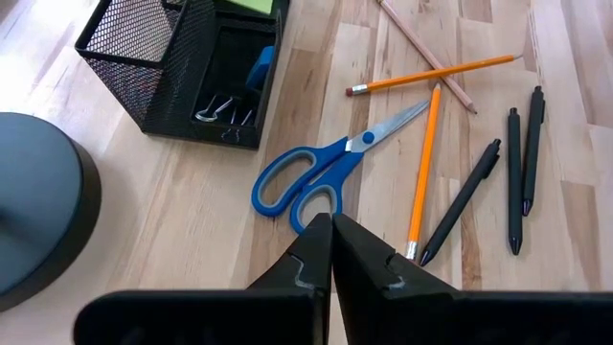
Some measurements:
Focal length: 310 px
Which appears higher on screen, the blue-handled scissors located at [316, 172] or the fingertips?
The blue-handled scissors located at [316, 172]
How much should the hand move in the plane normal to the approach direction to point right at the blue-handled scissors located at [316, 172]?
0.2 inches left, then 1.3 inches down
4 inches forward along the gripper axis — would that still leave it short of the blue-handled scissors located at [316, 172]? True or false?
True
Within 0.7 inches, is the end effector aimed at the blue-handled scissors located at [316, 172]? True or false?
False
